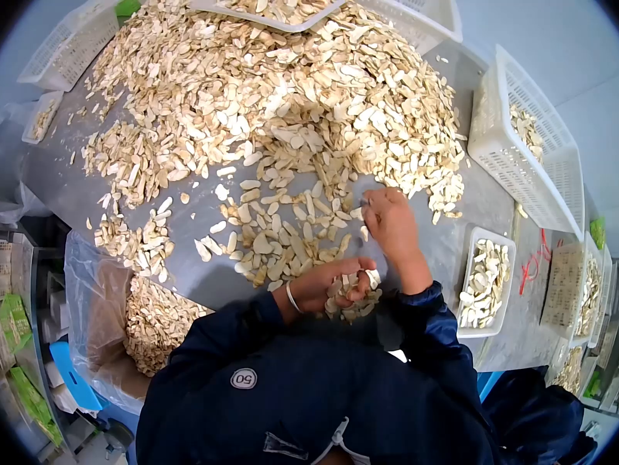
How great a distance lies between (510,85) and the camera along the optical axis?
44.0cm

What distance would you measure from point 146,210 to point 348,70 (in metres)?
0.467

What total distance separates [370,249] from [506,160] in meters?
0.423

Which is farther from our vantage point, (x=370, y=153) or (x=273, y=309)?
(x=370, y=153)

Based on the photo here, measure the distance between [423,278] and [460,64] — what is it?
0.786 metres

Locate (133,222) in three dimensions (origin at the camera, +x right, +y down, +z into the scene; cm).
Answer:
(-36.7, -1.9, 39.3)

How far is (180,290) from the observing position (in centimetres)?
39.8

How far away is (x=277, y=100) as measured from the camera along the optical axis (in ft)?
1.195

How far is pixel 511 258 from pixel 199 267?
76.9 centimetres

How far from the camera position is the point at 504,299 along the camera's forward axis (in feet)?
1.549

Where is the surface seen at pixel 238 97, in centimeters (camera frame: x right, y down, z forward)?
(-13.4, -25.1, 37.9)

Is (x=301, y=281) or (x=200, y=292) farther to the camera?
(x=200, y=292)

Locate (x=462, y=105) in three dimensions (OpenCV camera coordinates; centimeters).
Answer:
(46.0, -38.3, 52.9)

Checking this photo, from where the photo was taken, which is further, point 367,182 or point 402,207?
point 367,182

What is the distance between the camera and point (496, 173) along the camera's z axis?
49.2cm

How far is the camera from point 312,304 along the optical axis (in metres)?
0.367

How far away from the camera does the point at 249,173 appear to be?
1.407ft

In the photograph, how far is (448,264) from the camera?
47.0 cm

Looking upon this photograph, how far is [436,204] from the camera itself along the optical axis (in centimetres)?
47.2

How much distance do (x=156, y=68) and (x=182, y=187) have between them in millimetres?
337

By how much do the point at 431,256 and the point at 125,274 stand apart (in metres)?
0.901
